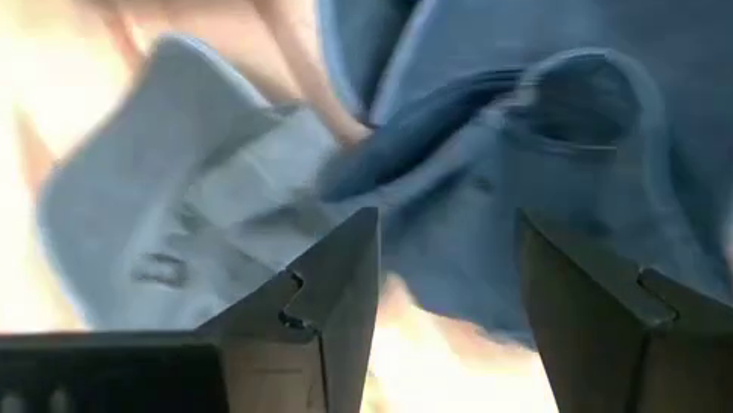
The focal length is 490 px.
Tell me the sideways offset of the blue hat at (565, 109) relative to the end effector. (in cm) right: 7.1 cm
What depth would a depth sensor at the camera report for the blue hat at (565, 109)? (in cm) 25.5 cm
